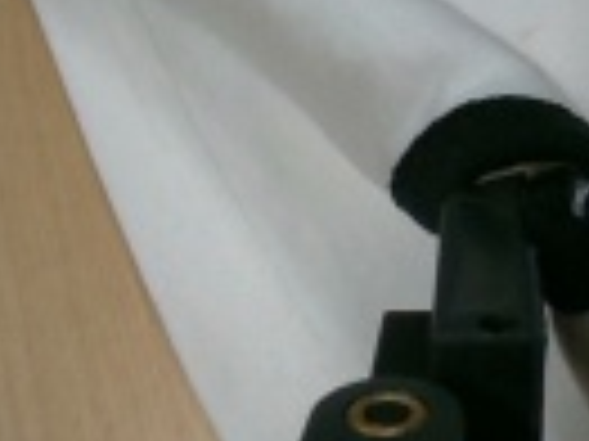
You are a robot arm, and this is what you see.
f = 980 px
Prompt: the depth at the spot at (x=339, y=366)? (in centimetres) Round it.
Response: Roughly 12 cm.

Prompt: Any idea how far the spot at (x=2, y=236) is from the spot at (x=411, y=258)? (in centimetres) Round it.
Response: Roughly 9 cm.

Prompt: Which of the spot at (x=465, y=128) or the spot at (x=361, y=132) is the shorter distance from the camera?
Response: The spot at (x=465, y=128).

